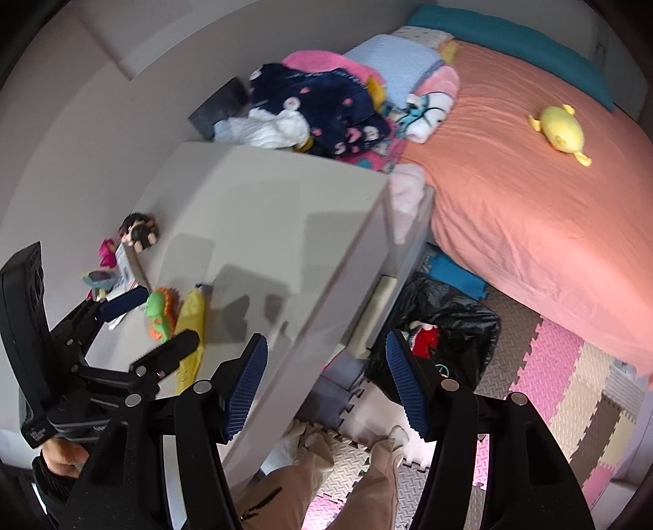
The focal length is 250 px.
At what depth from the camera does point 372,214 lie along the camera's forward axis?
0.246m

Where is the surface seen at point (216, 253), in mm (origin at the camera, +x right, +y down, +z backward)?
(-129, -25, -277)

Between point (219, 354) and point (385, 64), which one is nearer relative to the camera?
point (219, 354)

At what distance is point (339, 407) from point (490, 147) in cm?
96.4

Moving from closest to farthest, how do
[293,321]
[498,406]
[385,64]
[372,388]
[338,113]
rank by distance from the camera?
[498,406] → [293,321] → [338,113] → [385,64] → [372,388]

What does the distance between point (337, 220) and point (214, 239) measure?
0.504 feet

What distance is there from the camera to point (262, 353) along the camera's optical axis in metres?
0.111

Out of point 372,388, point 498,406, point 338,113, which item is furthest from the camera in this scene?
point 372,388

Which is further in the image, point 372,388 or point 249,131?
point 372,388

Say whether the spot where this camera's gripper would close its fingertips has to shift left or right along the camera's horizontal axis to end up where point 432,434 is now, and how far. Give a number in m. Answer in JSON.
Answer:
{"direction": "right", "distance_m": 0.032}

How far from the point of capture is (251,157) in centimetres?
32.5

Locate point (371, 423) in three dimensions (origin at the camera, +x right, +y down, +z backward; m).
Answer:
(0.161, 0.529, -0.766)

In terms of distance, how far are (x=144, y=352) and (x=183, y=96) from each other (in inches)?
19.71

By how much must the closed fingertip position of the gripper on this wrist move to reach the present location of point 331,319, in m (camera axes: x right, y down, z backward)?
(0.005, 0.013, -0.142)

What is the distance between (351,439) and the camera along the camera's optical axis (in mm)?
759

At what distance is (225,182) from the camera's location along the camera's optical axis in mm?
320

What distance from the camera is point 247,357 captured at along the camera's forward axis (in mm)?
95

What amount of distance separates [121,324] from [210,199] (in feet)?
0.771

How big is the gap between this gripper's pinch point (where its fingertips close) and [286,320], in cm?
10.3

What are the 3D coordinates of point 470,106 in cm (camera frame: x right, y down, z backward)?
(46.9, -54.5, -57.3)

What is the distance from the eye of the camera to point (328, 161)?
10.93 inches

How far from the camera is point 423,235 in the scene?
0.694 metres

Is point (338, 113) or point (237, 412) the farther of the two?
point (338, 113)

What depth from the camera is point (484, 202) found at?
51.0 centimetres

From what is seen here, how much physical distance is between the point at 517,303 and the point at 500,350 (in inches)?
7.69

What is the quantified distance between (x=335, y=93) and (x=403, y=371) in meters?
0.467

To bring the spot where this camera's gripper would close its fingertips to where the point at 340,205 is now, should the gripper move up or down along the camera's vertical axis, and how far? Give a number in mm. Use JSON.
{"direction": "up", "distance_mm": 108}
